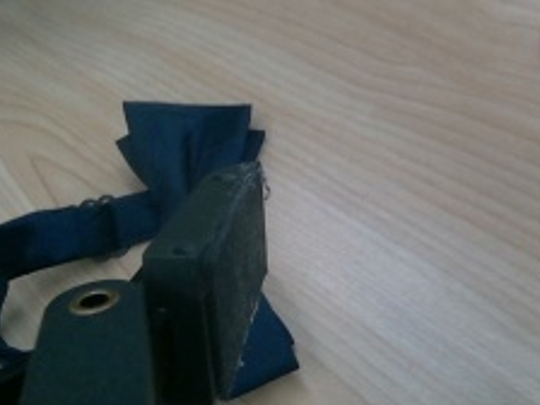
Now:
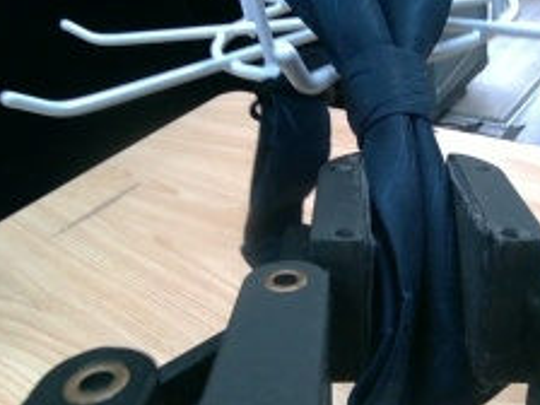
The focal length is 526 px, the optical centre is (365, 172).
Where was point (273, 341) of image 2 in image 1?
on the gripper
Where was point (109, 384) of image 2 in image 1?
on the gripper
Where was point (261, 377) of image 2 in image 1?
on the gripper
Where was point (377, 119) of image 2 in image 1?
moved
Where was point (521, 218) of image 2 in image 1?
on the gripper
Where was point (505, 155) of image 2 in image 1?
out of view
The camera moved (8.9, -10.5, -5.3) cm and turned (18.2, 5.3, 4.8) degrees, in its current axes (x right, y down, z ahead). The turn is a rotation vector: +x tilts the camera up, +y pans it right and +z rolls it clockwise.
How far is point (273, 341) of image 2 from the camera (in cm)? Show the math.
Same point in image 1: it moves with the camera, so can't triangulate
Estimated depth ~ 5.8 cm
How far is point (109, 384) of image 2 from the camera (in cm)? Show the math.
Same point in image 1: it moves with the camera, so can't triangulate
Estimated depth ~ 5.6 cm
